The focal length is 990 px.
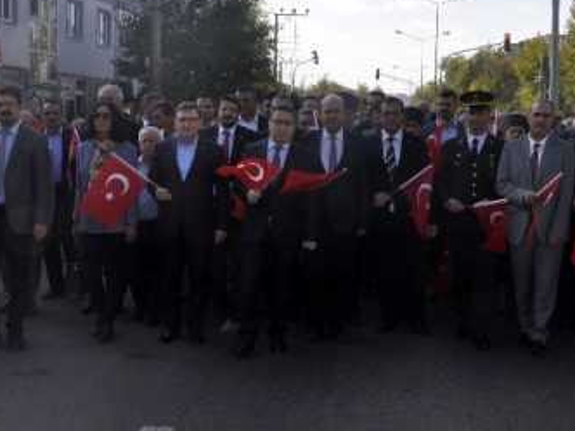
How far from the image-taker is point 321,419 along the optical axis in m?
6.00

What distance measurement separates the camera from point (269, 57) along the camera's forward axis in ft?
116

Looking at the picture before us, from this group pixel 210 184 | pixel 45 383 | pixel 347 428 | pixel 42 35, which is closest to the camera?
pixel 347 428

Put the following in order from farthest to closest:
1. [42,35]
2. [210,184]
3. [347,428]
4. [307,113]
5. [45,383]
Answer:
[42,35], [307,113], [210,184], [45,383], [347,428]

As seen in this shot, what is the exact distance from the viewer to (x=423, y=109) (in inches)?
436

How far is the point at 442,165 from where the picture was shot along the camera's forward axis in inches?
324

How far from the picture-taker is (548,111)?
7.70 meters

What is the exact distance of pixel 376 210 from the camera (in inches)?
344

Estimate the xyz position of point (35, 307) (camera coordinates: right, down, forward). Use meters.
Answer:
(-2.35, 0.86, 9.66)

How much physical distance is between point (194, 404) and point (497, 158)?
133 inches

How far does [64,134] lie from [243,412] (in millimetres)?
4978

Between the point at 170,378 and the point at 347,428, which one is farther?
the point at 170,378

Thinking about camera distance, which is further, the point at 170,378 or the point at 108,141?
the point at 108,141

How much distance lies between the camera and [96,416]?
6165mm

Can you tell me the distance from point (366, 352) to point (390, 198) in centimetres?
147

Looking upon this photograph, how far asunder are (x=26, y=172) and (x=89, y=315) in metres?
1.85

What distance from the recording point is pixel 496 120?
374 inches

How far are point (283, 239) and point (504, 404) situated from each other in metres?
2.46

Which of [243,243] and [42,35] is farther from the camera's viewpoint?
[42,35]

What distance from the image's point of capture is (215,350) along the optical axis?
7.93 metres

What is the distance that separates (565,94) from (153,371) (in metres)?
49.5

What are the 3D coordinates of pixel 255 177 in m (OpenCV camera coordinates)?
(-0.25, -0.31, 7.97)

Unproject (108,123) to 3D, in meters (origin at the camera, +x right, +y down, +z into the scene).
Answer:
(-1.50, -0.78, 8.52)
